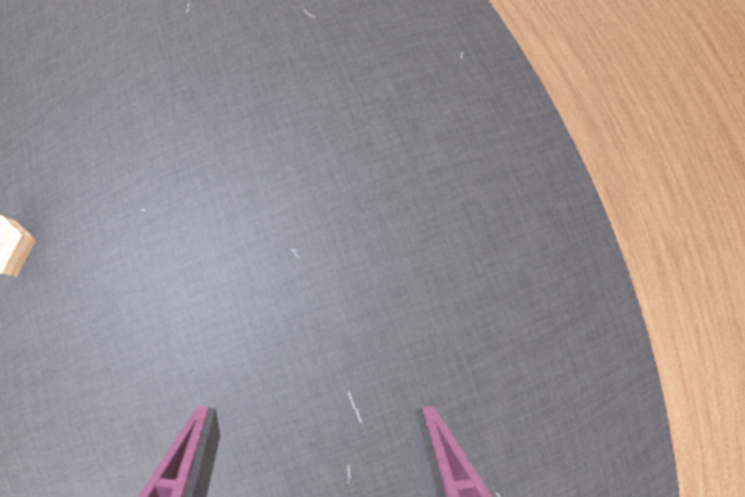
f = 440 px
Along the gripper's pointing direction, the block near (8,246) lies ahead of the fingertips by 10.2 cm.
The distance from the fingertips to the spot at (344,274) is 9.7 cm.
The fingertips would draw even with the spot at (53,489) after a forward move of 4.8 cm.
